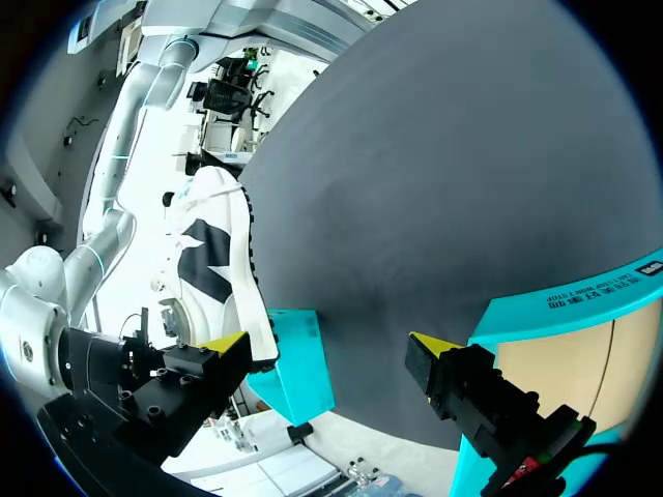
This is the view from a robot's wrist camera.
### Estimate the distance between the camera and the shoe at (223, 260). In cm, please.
21.1

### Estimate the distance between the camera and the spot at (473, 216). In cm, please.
25.9

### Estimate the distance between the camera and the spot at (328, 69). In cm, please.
45.8

